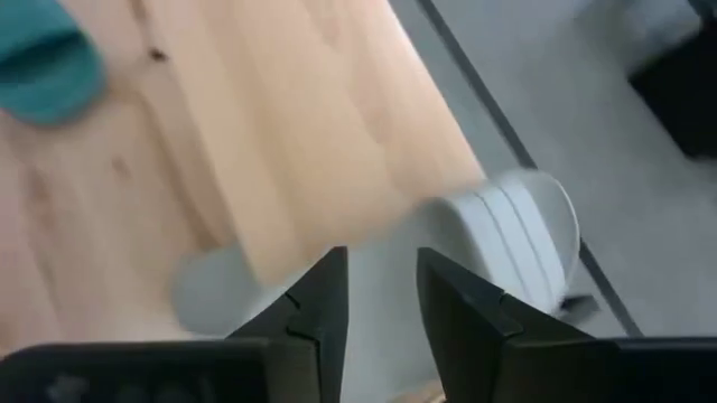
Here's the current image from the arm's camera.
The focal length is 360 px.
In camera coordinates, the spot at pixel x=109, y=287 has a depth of 32.4 cm.
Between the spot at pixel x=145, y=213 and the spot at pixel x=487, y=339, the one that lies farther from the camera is the spot at pixel x=145, y=213.
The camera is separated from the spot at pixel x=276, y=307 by 6.7 cm.
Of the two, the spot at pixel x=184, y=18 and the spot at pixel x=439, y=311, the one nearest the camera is the spot at pixel x=439, y=311.
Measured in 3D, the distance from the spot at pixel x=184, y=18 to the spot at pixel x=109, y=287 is 23.9 cm.
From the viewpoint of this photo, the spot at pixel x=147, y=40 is 41.1 cm away.
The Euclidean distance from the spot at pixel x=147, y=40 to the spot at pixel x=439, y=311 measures 46.3 cm.
